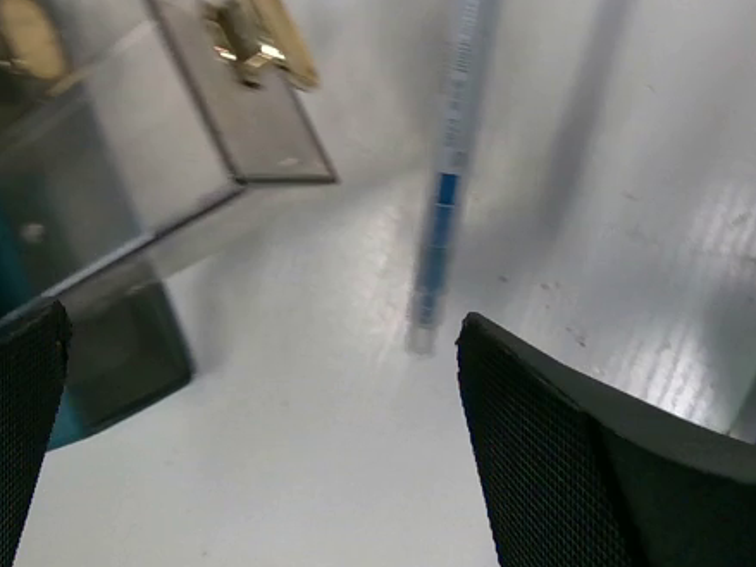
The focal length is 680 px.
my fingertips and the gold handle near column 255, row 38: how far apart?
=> Estimated at 71 millimeters.
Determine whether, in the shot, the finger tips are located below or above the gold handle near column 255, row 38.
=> The finger tips appear below the gold handle near column 255, row 38 in the shot.
